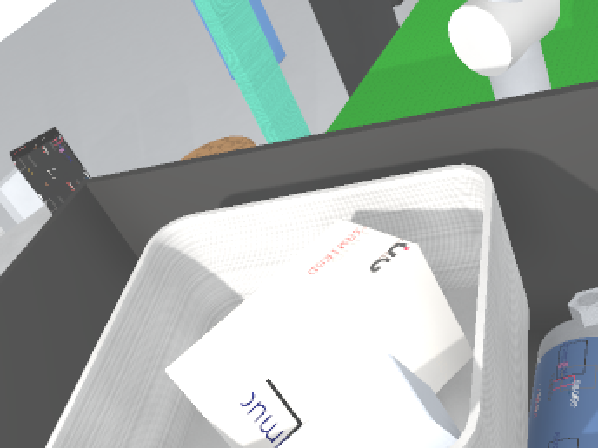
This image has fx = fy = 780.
**Question:** Report the depth value at the spot at (146, 358). [centimetres] Tell me briefly.
**Answer:** I'd estimate 42.8 cm.

**Question:** Can you estimate how far the spot at (19, 400) is from the spot at (541, 377) in centimetres? Tell me briefly.
**Answer:** Looks like 30.1 cm.

**Question:** Looking at this photo, is the nut near (591, 306) farther from the camera than the spot at (463, 98)? Write 1 for yes and 0 for no.
**Answer:** 0

**Question:** i need the depth for the box near (320, 337)
[centimetres] Tell me briefly.
**Answer:** 34.1 cm or so.

